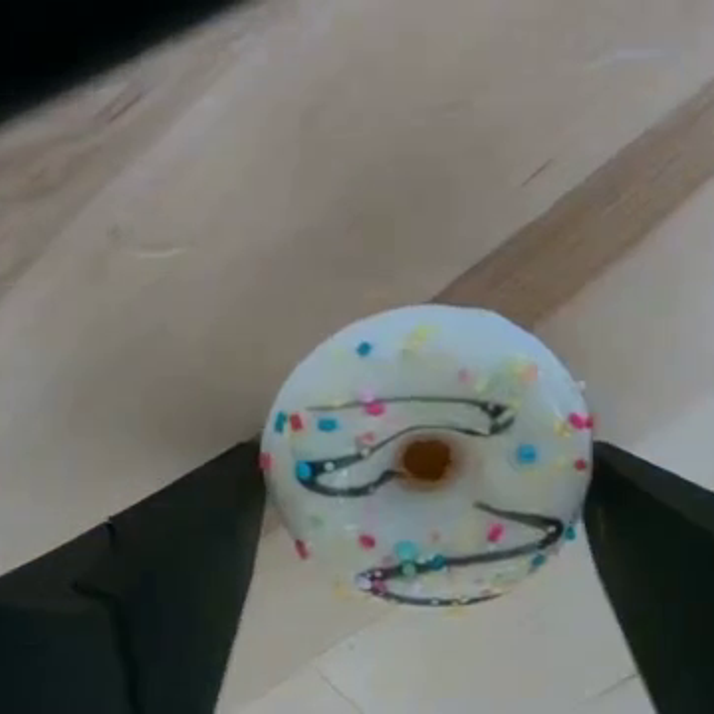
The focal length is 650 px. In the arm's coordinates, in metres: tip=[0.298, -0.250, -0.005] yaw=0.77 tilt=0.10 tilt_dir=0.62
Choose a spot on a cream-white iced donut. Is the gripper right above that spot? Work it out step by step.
Cream-white iced donut: at (427, 476)
Where the gripper would land: (426, 475)
Error right in the image ≈ -0.002 m
Error up in the image ≈ 0.008 m
Image right, in the arm's axes = (cos(yaw), sin(yaw)) = (cos(0.77), sin(0.77)) = (0.718, 0.696)
Image up, in the arm's axes = (-sin(yaw), cos(yaw)) = (-0.696, 0.718)
Move = error right · image right + error up · image up = -0.002 · (0.718, 0.696) + 0.008 · (-0.696, 0.718) = (-0.007, 0.004) m
Target = tip + move = (0.298, -0.250) + (-0.007, 0.004) = (0.291, -0.246) m
Distance to move = √((-0.007)² + 0.004²) = 0.008 m
Lined up (within 0.02 m)? 0.008 < 0.02, so yes
